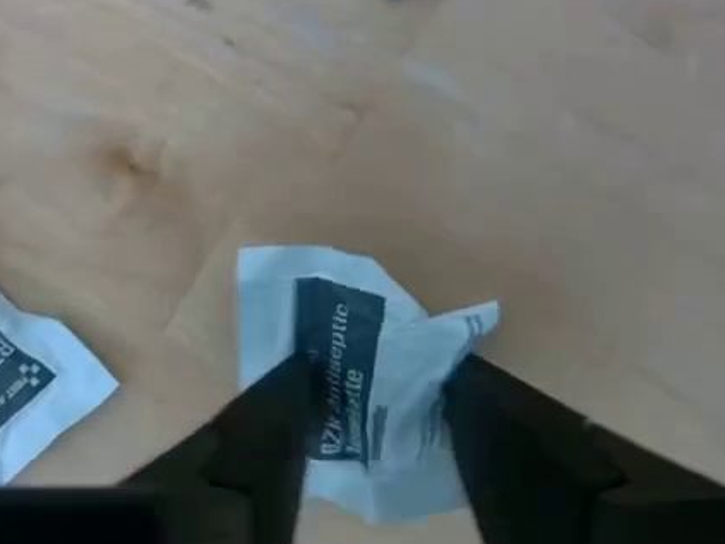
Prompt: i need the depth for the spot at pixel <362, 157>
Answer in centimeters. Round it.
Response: 10 cm

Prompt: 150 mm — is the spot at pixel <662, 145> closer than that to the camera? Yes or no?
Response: yes

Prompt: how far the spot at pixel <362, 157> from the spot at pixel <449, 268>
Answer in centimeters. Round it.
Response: 3 cm

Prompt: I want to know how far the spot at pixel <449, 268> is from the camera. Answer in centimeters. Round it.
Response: 11 cm

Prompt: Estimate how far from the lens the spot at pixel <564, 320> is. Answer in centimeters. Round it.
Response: 11 cm

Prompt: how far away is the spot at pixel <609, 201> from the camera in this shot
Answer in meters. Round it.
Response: 0.10 m

